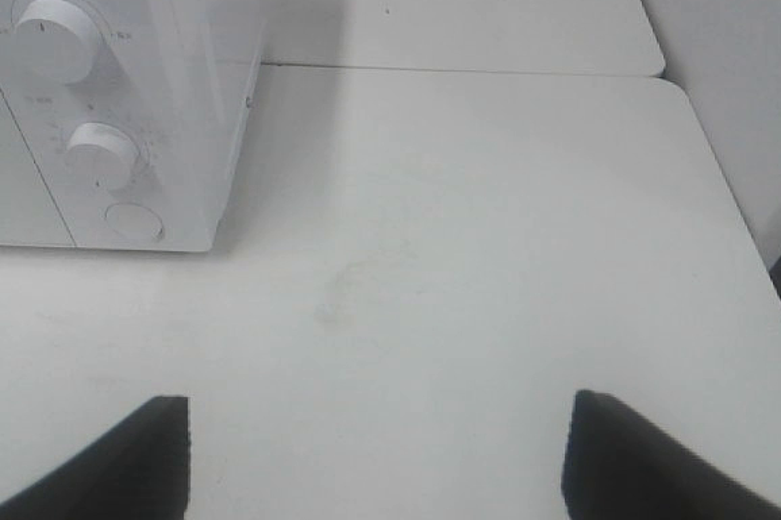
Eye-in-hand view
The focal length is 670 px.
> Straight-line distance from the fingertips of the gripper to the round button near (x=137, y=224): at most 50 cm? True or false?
true
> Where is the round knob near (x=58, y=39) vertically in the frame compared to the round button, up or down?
up
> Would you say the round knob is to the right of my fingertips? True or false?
false
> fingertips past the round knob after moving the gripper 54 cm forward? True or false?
true
